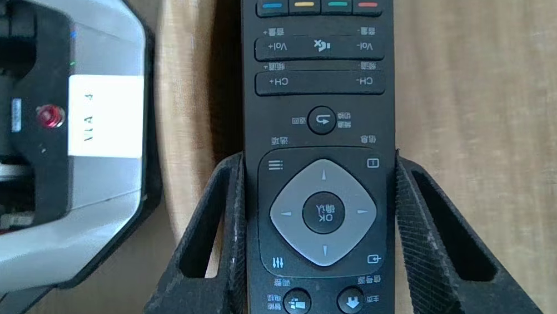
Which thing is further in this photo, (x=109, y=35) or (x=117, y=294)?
(x=117, y=294)

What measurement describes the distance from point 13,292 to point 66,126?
247mm

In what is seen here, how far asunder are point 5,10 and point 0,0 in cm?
1.3

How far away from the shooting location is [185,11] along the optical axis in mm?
142

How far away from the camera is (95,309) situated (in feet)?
2.292

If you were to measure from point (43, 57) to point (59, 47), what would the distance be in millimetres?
25

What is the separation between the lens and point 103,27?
0.466 metres

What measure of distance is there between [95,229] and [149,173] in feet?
0.339

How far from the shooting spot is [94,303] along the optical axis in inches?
27.54

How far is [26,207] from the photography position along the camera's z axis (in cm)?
58.4

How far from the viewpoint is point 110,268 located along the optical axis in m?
0.705

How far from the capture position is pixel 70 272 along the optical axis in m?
0.483

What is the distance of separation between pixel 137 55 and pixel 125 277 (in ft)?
1.513

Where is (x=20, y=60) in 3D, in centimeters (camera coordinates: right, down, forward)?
(-38.0, -14.1, 52.9)

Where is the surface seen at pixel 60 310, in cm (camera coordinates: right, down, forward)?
(-44.0, 30.9, 70.1)

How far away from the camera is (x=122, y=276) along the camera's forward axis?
70.6cm

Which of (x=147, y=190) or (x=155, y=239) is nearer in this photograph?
(x=147, y=190)

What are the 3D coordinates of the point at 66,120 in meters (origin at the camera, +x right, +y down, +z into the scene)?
(-0.275, -0.047, 0.465)

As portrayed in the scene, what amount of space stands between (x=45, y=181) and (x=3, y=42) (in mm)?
214

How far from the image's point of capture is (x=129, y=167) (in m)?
0.469
